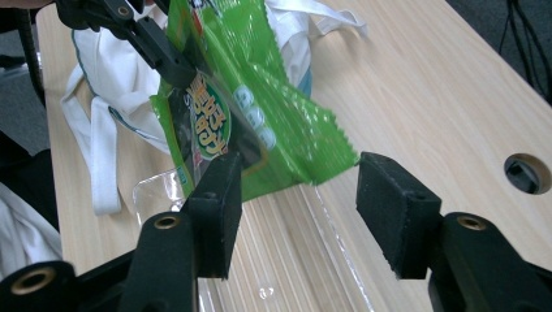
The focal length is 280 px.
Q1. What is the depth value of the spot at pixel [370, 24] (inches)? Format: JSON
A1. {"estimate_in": 16.3}

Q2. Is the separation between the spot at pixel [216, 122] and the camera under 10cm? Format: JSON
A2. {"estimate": false}

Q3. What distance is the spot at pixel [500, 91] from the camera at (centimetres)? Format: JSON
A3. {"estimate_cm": 35.9}

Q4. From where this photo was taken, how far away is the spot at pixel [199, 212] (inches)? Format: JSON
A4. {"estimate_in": 2.8}

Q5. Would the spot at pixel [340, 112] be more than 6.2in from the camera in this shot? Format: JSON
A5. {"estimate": true}

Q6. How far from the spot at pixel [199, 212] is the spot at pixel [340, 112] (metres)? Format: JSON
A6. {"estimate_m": 0.314}

